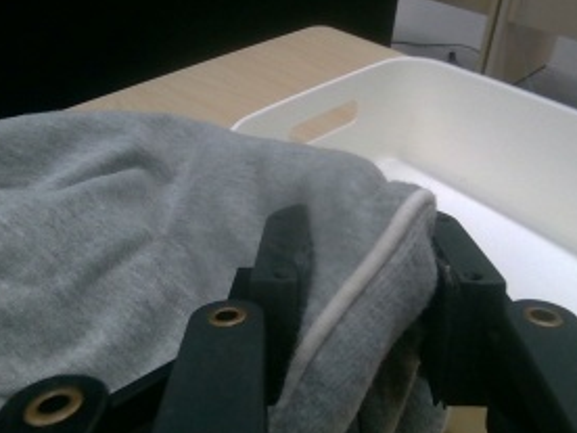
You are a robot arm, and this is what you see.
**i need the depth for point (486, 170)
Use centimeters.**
roughly 35.5 centimeters

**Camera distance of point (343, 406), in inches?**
roughly 3.0 inches

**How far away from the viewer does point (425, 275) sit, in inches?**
roughly 3.3 inches

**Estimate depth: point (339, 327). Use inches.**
roughly 3.1 inches

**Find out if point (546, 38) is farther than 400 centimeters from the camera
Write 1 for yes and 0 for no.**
0

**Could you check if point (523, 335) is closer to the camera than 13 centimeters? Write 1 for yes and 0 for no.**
1

